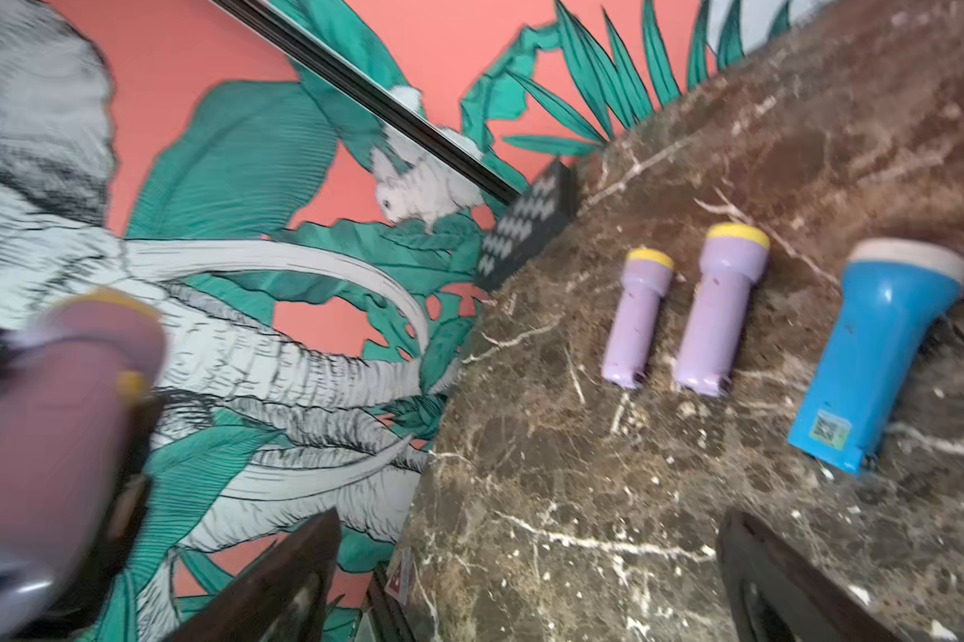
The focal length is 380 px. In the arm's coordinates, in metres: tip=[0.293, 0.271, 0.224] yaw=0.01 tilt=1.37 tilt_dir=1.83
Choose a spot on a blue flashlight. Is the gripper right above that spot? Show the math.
Blue flashlight: pixel (902, 283)
Going straight down, the gripper lands at: (860, 626)
Gap right in the image ≈ 0.101 m
Gap up in the image ≈ 0.117 m
Image right, in the arm's axes = (cos(yaw), sin(yaw)) = (cos(0.01), sin(0.01)) = (1.000, 0.010)
Image up, in the arm's axes = (-sin(yaw), cos(yaw)) = (-0.010, 1.000)
Move = gap right × image right + gap up × image up = 0.101 × (1.000, 0.010) + 0.117 × (-0.010, 1.000) = (0.100, 0.118) m
New position = tip + move = (0.293, 0.271) + (0.100, 0.118) = (0.393, 0.389) m
Distance to move = √(0.100² + 0.118²) = 0.155 m
Lined up (within 0.02 m)? 0.155 ≥ 0.02, so no
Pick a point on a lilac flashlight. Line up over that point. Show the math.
Lilac flashlight: pixel (737, 245)
Going straight down, the gripper lands at: (860, 626)
Gap right in the image ≈ 0.047 m (as if seen from straight overhead; perspective puts the point's pixel left of the landing spot)
Gap up in the image ≈ 0.204 m
Image right, in the arm's axes = (cos(yaw), sin(yaw)) = (cos(0.01), sin(0.01)) = (1.000, 0.010)
Image up, in the arm's axes = (-sin(yaw), cos(yaw)) = (-0.010, 1.000)
Move = gap right × image right + gap up × image up = 0.047 × (1.000, 0.010) + 0.204 × (-0.010, 1.000) = (0.045, 0.204) m
New position = tip + move = (0.293, 0.271) + (0.045, 0.204) = (0.338, 0.475) m
Distance to move = √(0.045² + 0.204²) = 0.209 m
Lined up already (within 0.02 m)? 0.209 ≥ 0.02, so no
